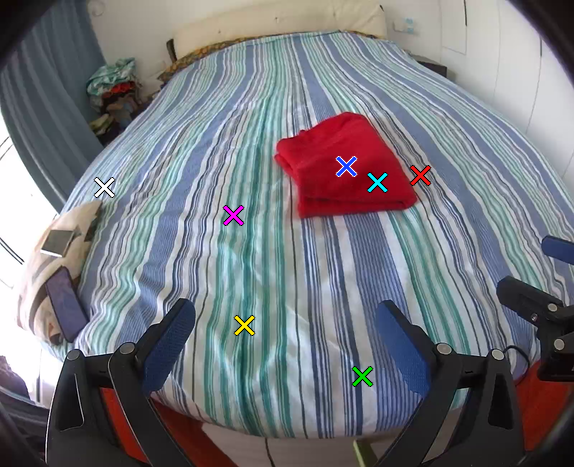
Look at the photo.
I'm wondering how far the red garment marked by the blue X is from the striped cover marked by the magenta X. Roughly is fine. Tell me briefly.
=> Around 0.19 m.
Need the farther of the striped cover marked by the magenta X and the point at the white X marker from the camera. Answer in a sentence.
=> The point at the white X marker is further.
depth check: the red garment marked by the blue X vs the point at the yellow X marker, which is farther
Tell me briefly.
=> Probably the red garment marked by the blue X.
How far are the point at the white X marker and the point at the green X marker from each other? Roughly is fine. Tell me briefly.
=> 0.78 m
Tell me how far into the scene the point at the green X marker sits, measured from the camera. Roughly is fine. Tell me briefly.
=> Depth: 0.17 m.
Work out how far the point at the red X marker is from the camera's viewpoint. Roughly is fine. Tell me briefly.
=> Approximately 0.31 m.
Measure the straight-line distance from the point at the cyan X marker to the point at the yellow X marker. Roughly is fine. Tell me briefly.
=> About 0.26 m apart.
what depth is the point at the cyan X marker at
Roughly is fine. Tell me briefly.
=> About 0.30 m from the camera.
